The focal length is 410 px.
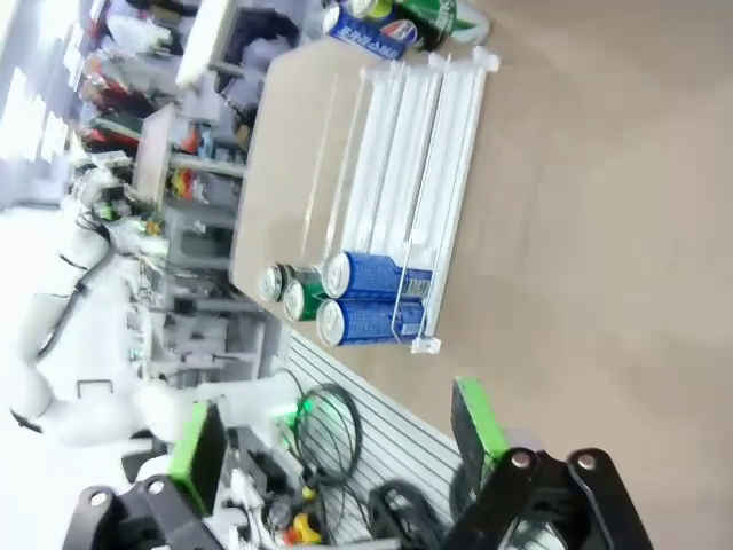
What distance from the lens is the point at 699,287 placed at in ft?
0.92

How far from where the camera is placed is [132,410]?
78.5 cm

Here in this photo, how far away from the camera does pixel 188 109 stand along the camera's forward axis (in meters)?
4.22

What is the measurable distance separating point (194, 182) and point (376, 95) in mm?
3805

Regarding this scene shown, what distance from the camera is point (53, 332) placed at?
716 millimetres

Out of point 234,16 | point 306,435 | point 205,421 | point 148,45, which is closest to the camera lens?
point 205,421

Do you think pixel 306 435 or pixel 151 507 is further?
pixel 306 435

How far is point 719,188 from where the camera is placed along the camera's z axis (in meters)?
0.26

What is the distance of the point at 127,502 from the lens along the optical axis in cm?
8.5

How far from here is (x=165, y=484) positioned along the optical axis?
0.09 metres

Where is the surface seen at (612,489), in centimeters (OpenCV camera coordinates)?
(6.1, 5.1, 8.2)

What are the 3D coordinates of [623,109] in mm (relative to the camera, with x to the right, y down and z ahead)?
(255, -175, 334)

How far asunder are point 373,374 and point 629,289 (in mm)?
379

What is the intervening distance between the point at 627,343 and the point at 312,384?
78.5cm

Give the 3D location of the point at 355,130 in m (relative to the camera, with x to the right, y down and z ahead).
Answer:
(-0.020, -0.259, 0.666)

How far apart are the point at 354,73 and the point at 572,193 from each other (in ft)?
1.54

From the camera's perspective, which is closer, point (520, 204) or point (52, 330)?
point (520, 204)

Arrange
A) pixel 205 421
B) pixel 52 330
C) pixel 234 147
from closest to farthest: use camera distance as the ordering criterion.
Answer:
1. pixel 205 421
2. pixel 52 330
3. pixel 234 147

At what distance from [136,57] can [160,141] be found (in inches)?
97.96

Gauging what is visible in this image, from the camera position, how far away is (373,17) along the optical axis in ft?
1.50

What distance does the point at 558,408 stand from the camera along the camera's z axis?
383 millimetres

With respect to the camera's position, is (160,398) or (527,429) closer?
(527,429)

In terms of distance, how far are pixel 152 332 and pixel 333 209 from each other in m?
2.37
